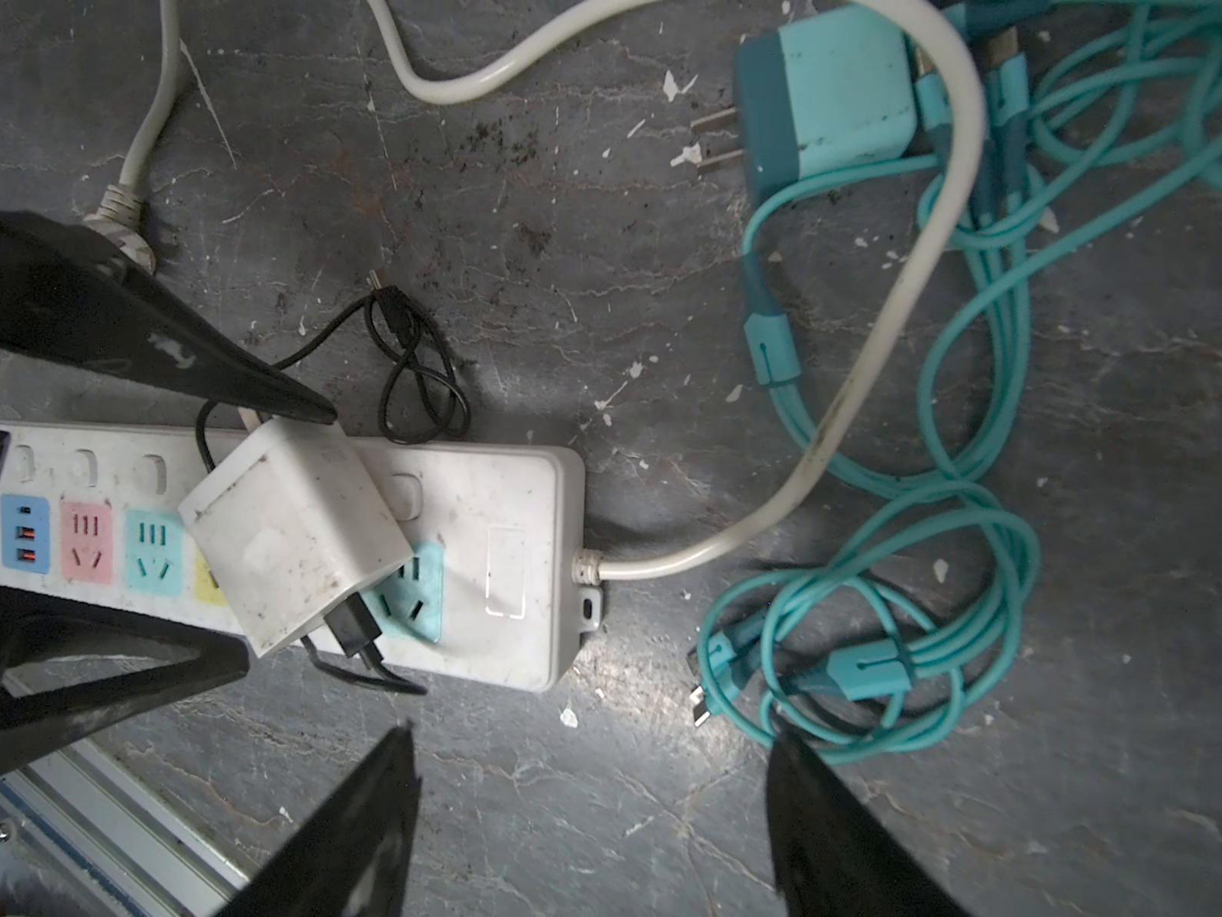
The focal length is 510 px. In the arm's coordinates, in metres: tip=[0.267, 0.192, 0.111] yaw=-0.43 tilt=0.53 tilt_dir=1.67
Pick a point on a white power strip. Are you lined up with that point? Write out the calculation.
White power strip: pixel (519, 509)
Going straight down, the gripper lands at: (665, 597)
Offset right in the image ≈ -0.045 m
Offset up in the image ≈ 0.033 m
Image right, in the arm's axes = (cos(yaw), sin(yaw)) = (cos(-0.43), sin(-0.43)) = (0.909, -0.417)
Image up, in the arm's axes = (-sin(yaw), cos(yaw)) = (0.417, 0.909)
Move = offset right × image right + offset up × image up = -0.045 × (0.909, -0.417) + 0.033 × (0.417, 0.909) = (-0.027, 0.049) m
Goal = tip + move = (0.267, 0.192) + (-0.027, 0.049) = (0.240, 0.241) m
Distance to move = √((-0.027)² + 0.049²) = 0.056 m
Lined up (within 0.02 m)? 0.056 ≥ 0.02, so no
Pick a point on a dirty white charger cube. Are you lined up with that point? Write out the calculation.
Dirty white charger cube: pixel (294, 528)
Going straight down, the gripper lands at: (665, 597)
Offset right in the image ≈ -0.106 m
Offset up in the image ≈ 0.030 m
Image right, in the arm's axes = (cos(yaw), sin(yaw)) = (cos(-0.43), sin(-0.43)) = (0.909, -0.417)
Image up, in the arm's axes = (-sin(yaw), cos(yaw)) = (0.417, 0.909)
Move = offset right × image right + offset up × image up = -0.106 × (0.909, -0.417) + 0.030 × (0.417, 0.909) = (-0.084, 0.071) m
Goal = tip + move = (0.267, 0.192) + (-0.084, 0.071) = (0.183, 0.263) m
Distance to move = √((-0.084)² + 0.071²) = 0.110 m
Lined up (within 0.02 m)? 0.110 ≥ 0.02, so no
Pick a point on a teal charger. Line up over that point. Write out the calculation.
Teal charger: pixel (821, 119)
Going straight down, the gripper lands at: (665, 597)
Offset right in the image ≈ 0.048 m
Offset up in the image ≈ 0.140 m
Image right, in the arm's axes = (cos(yaw), sin(yaw)) = (cos(-0.43), sin(-0.43)) = (0.909, -0.417)
Image up, in the arm's axes = (-sin(yaw), cos(yaw)) = (0.417, 0.909)
Move = offset right × image right + offset up × image up = 0.048 × (0.909, -0.417) + 0.140 × (0.417, 0.909) = (0.102, 0.107) m
Goal = tip + move = (0.267, 0.192) + (0.102, 0.107) = (0.369, 0.299) m
Distance to move = √(0.102² + 0.107²) = 0.148 m
Lined up to begin with (within 0.02 m)? 0.148 ≥ 0.02, so no
